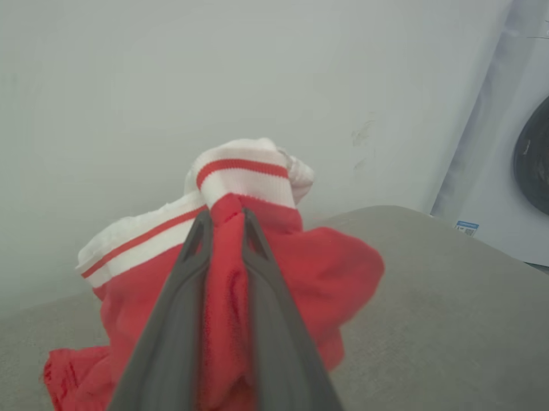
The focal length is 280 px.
Query: In this image, is pixel 452,334 over 18cm away from the camera?
Result: yes
Query: How much distance separates the camera from pixel 408,98?
Result: 78.4cm
Query: does pixel 290,135 sit closer to the lens than pixel 512,323 does
Result: no
Query: What distance is pixel 59,264 from the camera at?
Result: 46.1cm
